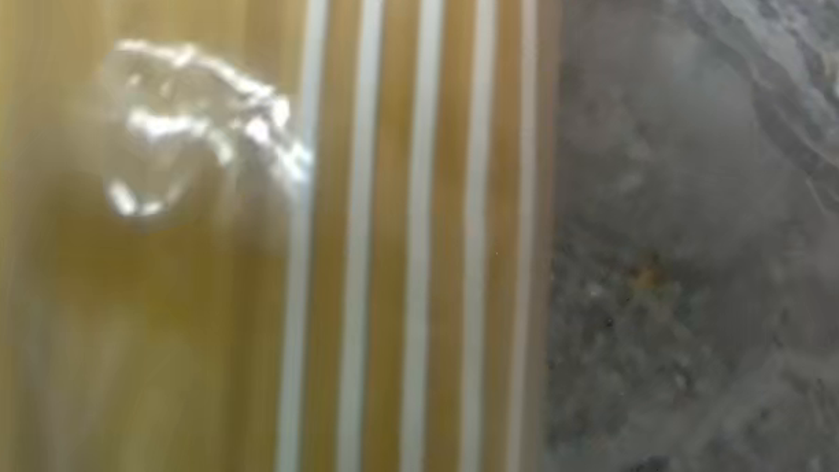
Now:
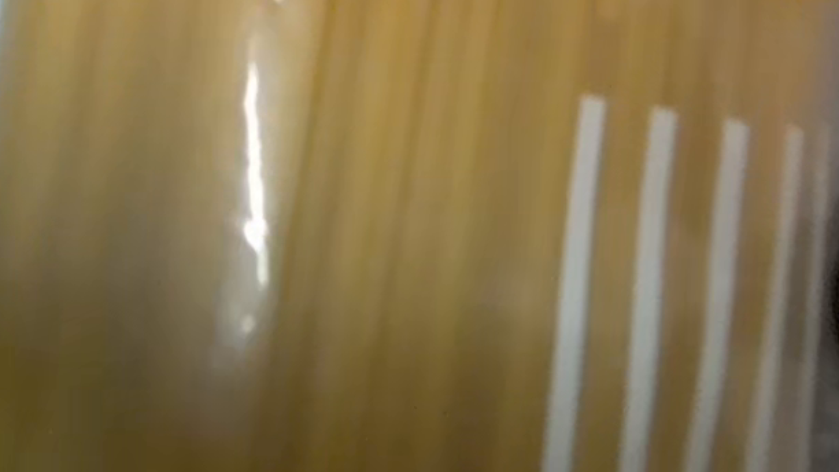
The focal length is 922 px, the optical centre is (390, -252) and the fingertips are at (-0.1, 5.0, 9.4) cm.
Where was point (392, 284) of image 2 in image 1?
[199, 30]
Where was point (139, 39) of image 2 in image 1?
out of view
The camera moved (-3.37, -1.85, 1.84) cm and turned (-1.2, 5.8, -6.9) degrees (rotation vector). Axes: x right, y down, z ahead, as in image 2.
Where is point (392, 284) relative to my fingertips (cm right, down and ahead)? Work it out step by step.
In image 1: (199, 30)
Lens distortion: small
Without the rotation = (199, 30) rotated by (1.2, -5.8, 6.9) degrees = (68, -14)
Shift in x = 68 − 392 = -324 px
Pixels from centre = 68 − 390 = -322 px
Depth = (focal length × move right − pixels from centre × move ahead) / shift = (922 × (-3.37) − (-322) × 1.84) / (-324) = (-3107.14 − (-592.48)) / (-324) = -2514.66 / (-324) = 7.8 cm
Right of the camera ≈ 0.0 cm
Down from the camera ≈ 4.3 cm
From the fingertips = (right, down, depth) − fingertips = (0.0, 4.3, 7.8) − (-0.1, 5.0, 9.4) = (0.1, -0.7, -1.6) cm
Between the fingers? maybe
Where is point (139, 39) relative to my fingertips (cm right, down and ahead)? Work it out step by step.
In image 1: out of view, so can't triangulate
Depth ≈ 7.5 cm
Right of the camera ≈ -2.0 cm
Down from the camera ≈ 2.2 cm
From the fingertips = (right, down, depth) − fingertips = (-2.0, 2.2, 7.5) − (-0.1, 5.0, 9.4) = (-1.9, -2.8, -1.9) cm
Between the fingers? no
